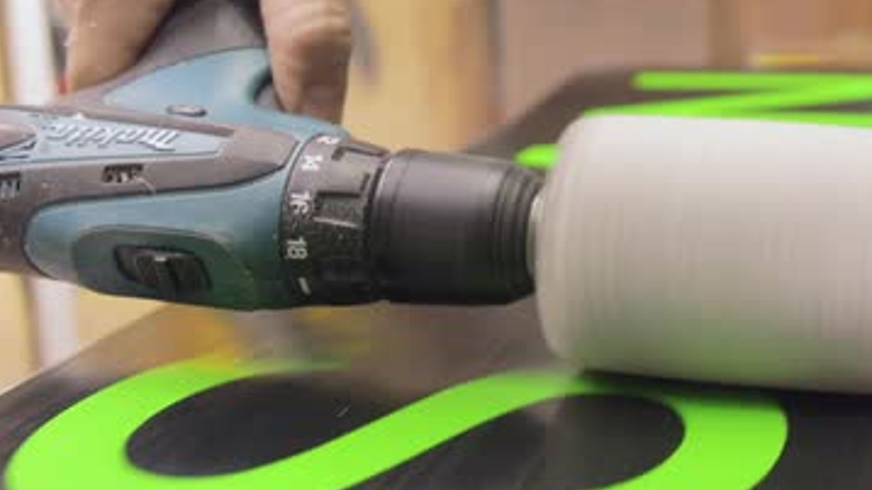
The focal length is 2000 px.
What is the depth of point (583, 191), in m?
0.583
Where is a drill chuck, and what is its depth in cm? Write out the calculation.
Pixel: (405, 225)
Edges: (283, 218), (529, 235)
Span in pixels = √((529 - 283)² + (235 - 218)²) = 247 px
True span ≈ 7.4 cm
Distance from the camera = focal length × true span / span in pixels = 2000 × 7.4 / 247 = 59.9 cm
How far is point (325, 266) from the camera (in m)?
0.600
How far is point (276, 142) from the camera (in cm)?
61.0
